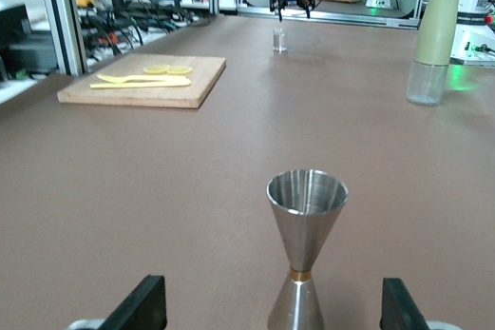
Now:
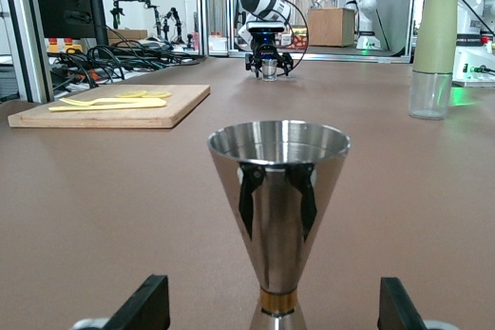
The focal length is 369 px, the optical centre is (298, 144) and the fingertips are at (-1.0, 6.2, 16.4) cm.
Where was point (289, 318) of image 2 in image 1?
[309, 285]
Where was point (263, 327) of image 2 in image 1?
[291, 289]
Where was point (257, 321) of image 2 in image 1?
[287, 285]
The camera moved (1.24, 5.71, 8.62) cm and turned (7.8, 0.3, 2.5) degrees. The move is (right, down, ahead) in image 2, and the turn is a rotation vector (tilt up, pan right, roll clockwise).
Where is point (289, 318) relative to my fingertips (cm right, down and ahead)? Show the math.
Match in image 1: (309, 285)
Lens distortion: small
Without the rotation = (309, 285) rotated by (-7.8, -0.3, -2.5) degrees = (315, 345)
Parallax in y = 345 - 318 = 27 px
Pixels from centre = 345 - 144 = 201 px
Depth = (focal length × move down - pixels from centre × move ahead) / parallax = (369 × 5.71 - 201 × 8.62) / 27 = (2106.99 - 1732.62) / 27 = 374.37 / 27 = 13.9 cm
Right of the camera = (x - centre x) × depth / focal length = (289 - 298) × 13.9 / 369 = -0.3 cm
Down from the camera = (y - centre y) × depth / focal length = (318 - 144) × 13.9 / 369 = 6.6 cm
From the fingertips = (right, down, depth) - fingertips = (-0.3, 6.6, 13.9) - (-1.0, 6.2, 16.4) = (0.7, 0.4, -2.5) cm
Between the fingers? yes
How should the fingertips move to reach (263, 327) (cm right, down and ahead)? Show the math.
Match in image 1: (291, 289)
Lens distortion: small
Without the rotation = (291, 289) rotated by (-7.8, -0.3, -2.5) degrees = (296, 351)
Parallax in x = 296 - 263 = 33 px
Pixels from centre = 296 - 298 = -2 px
Depth = (focal length × move right - pixels from centre × move ahead) / parallax = (369 × 1.24 - (-2) × 8.62) / 33 = (457.56 - (-17.24)) / 33 = 474.8 / 33 = 14.4 cm
Right of the camera = (x - centre x) × depth / focal length = (263 - 298) × 14.4 / 369 = -1.4 cm
Down from the camera = (y - centre y) × depth / focal length = (327 - 144) × 14.4 / 369 = 7.1 cm
From the fingertips = (right, down, depth) - fingertips = (-1.4, 7.1, 14.4) - (-1.0, 6.2, 16.4) = (-0.4, 0.9, -2.0) cm
Between the fingers? yes
